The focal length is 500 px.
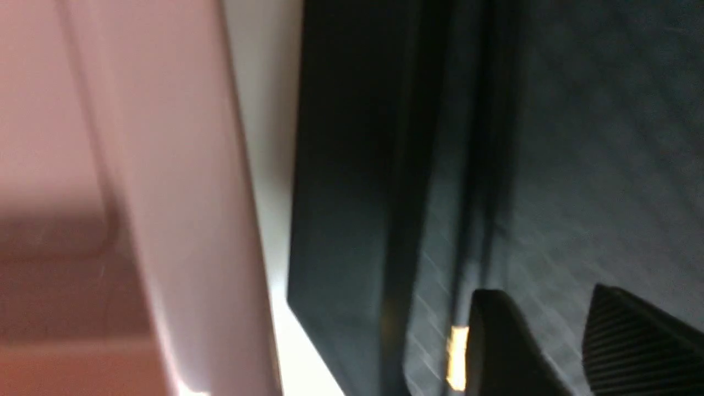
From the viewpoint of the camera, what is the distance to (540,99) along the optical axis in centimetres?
14.3

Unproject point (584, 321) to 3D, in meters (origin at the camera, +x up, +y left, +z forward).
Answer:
(-0.038, -0.075, 0.163)

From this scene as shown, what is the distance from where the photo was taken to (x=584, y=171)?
14.7 centimetres

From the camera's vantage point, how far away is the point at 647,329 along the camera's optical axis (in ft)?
0.31

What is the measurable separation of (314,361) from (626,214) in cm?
11.3

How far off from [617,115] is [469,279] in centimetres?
6.5

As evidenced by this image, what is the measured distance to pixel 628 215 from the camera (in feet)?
0.49

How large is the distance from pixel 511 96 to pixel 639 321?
72mm

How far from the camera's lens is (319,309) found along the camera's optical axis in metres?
0.17

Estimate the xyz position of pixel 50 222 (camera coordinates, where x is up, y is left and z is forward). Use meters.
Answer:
(-0.006, 0.099, 0.163)

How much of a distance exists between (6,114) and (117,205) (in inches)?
1.65

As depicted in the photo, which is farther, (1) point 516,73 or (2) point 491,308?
(1) point 516,73

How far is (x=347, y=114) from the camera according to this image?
14.5 centimetres

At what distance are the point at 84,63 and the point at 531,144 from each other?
13.4 centimetres

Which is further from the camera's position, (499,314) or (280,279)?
(280,279)

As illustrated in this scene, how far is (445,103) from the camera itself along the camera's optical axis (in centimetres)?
14.6

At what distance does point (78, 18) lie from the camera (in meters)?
0.14

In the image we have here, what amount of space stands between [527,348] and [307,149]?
8.8 cm

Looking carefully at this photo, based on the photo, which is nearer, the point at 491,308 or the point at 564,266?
the point at 491,308

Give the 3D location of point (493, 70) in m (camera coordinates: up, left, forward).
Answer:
(0.038, -0.040, 0.143)

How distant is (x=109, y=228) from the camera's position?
0.16m
